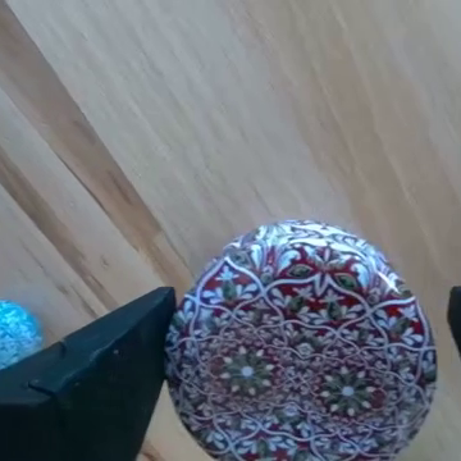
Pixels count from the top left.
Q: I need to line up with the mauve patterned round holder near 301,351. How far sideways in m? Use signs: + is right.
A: -0.006
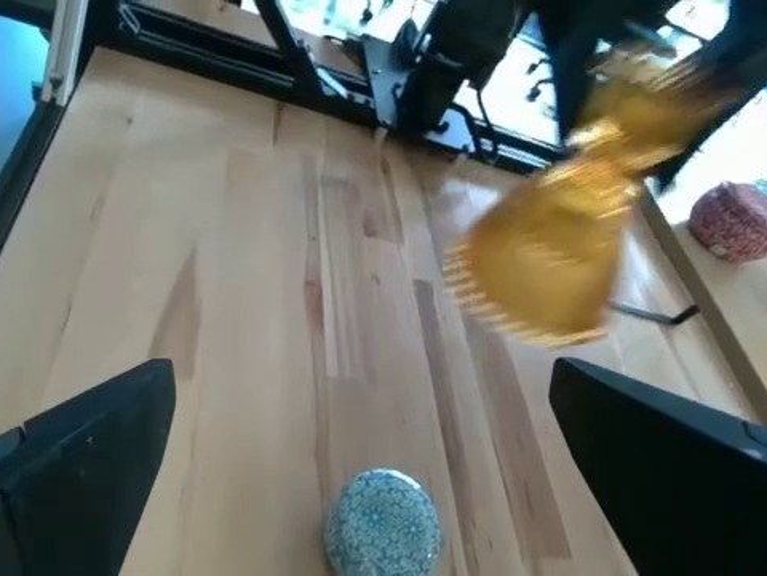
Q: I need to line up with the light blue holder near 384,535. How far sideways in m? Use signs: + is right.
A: 0.021
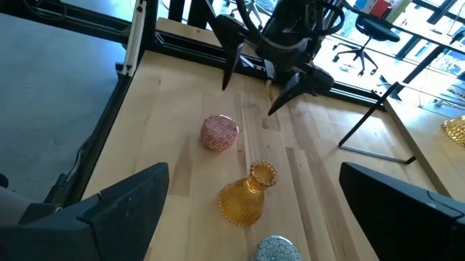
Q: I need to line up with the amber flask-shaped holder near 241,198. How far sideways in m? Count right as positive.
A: -0.004
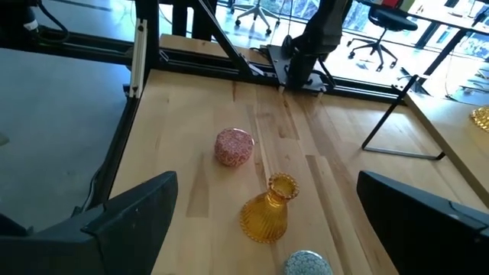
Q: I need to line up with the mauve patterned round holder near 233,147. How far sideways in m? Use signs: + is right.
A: -0.036
